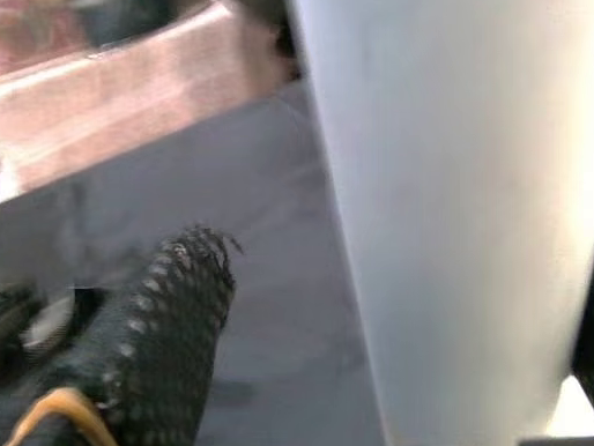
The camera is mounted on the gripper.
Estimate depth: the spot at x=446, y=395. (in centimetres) 7.4 cm
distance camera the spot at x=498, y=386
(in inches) 2.8 in
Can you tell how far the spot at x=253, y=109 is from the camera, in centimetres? 45.7 cm
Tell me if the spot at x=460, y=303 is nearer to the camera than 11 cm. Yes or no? yes
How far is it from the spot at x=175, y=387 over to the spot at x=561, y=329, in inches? 2.3 in
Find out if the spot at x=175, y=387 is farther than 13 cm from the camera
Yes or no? no
